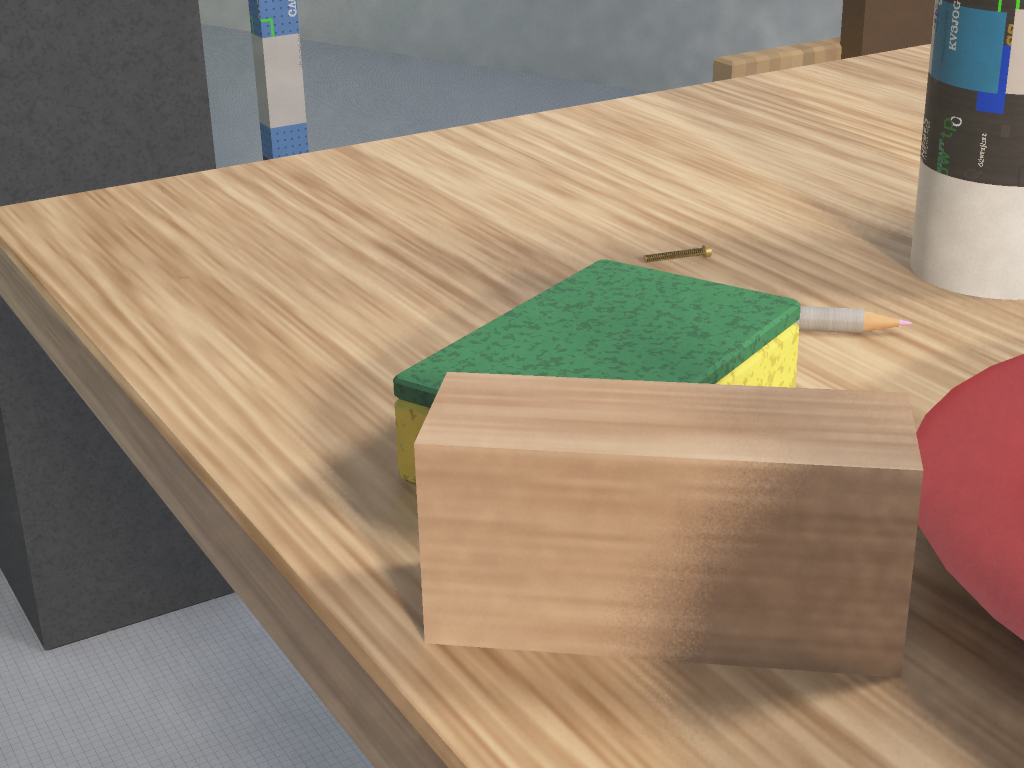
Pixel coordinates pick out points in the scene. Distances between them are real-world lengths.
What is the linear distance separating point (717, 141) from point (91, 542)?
3.166ft

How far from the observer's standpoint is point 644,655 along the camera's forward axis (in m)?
0.33

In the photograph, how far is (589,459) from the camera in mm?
311

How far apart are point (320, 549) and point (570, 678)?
0.268 feet

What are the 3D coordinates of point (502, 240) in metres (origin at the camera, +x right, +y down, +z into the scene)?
(-0.004, -0.055, 0.579)

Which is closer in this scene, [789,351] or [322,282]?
[789,351]

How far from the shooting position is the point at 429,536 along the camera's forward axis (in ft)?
1.06

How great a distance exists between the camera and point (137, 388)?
463 millimetres

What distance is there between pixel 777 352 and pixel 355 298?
0.544ft

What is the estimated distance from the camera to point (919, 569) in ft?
1.18

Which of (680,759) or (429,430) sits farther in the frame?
(429,430)

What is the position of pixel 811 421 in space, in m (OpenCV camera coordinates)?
(0.064, 0.008, 0.321)

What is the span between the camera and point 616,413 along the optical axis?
32.7 cm

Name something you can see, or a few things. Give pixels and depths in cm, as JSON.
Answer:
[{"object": "bolt", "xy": [679, 254], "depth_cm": 55.3}]

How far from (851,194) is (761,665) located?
0.34 m

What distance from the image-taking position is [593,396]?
335 mm

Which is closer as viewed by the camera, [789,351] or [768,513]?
[768,513]

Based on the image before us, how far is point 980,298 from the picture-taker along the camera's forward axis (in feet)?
1.69
